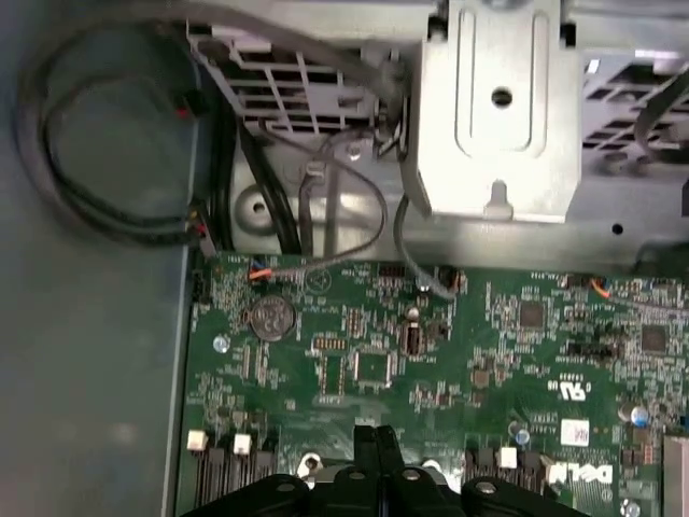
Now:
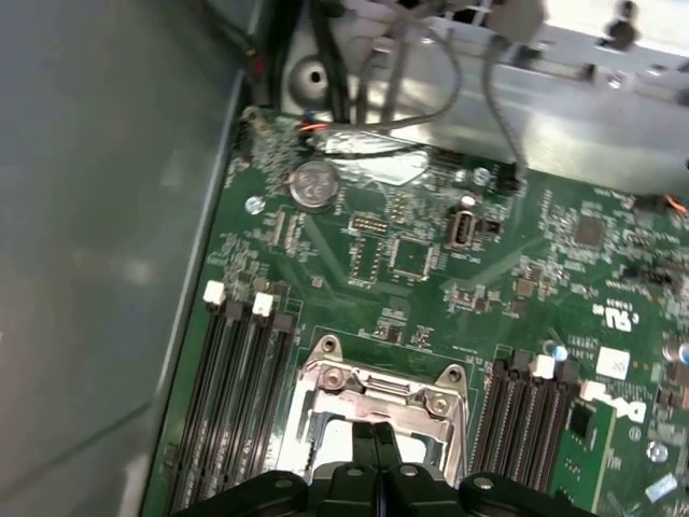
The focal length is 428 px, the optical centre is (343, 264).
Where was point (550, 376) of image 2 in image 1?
[515, 465]
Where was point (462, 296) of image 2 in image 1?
[426, 395]
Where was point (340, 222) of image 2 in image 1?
[302, 346]
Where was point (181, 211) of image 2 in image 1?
[152, 378]
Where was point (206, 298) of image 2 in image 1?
[189, 447]
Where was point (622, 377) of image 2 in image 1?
[586, 444]
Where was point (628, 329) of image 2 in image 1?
[582, 398]
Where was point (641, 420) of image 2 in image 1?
[610, 481]
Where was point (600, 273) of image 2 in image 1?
[548, 350]
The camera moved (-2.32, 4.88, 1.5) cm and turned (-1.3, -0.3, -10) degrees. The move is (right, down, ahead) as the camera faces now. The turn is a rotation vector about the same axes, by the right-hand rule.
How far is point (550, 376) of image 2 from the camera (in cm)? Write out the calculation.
Match in image 1: (515, 465)
Lens distortion: small
With the camera's turn undone = (515, 465) rotated by (1.3, 0.3, 10) degrees = (479, 480)
Parallax in y = 480 - 376 = 104 px
Pixels from centre = 480 - 264 = 216 px
Depth = (focal length * move down - pixels from centre * move ahead) / parallax = (428 * 4.88 - 216 * 1.5) / 104 = (2088.64 - 324) / 104 = 1764.64 / 104 = 17.0 cm
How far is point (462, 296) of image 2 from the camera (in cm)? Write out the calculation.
Match in image 1: (426, 395)
Lens distortion: small
With the camera's turn undone = (426, 395) rotated by (1.3, 0.3, 10) degrees = (405, 397)
Parallax in y = 397 - 296 = 101 px
Pixels from centre = 397 - 264 = 133 px
Depth = (focal length * move down - pixels from centre * move ahead) / parallax = (428 * 4.88 - 133 * 1.5) / 101 = (2088.64 - 199.5) / 101 = 1889.14 / 101 = 18.7 cm
